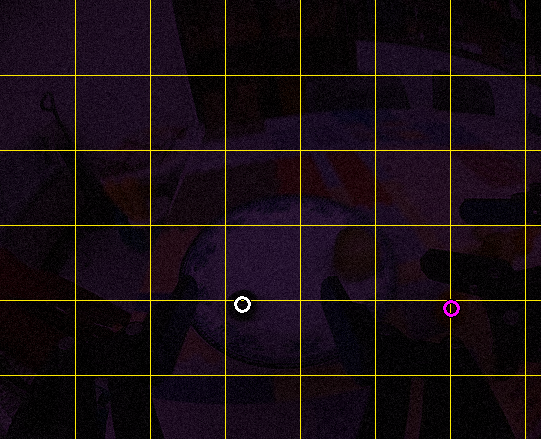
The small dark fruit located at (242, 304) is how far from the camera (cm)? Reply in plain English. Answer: The small dark fruit located at (242, 304) sits 19.7 centimetres from the camera.
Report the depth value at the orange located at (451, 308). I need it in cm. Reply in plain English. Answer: The range from the camera to the orange located at (451, 308) is 16.0 centimetres.
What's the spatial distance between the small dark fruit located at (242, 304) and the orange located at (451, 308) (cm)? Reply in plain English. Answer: The straight-line distance between the small dark fruit located at (242, 304) and the orange located at (451, 308) is 18.0 centimetres.
